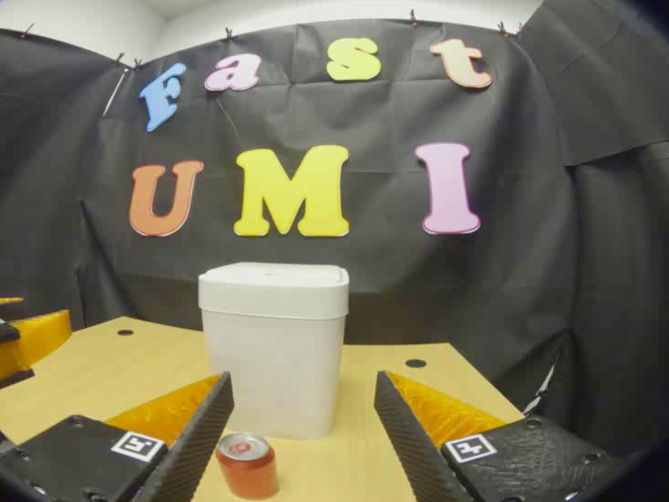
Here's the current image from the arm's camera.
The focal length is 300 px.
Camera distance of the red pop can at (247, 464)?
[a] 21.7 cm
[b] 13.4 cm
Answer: [a]
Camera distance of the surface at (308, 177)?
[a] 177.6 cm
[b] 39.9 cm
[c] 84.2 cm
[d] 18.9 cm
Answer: [c]
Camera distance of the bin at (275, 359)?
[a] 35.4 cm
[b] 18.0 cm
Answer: [a]
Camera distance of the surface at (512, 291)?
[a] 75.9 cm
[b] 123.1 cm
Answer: [a]
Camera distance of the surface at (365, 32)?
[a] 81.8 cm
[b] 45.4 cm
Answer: [a]
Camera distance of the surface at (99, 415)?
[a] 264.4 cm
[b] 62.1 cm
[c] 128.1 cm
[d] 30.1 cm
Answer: [d]
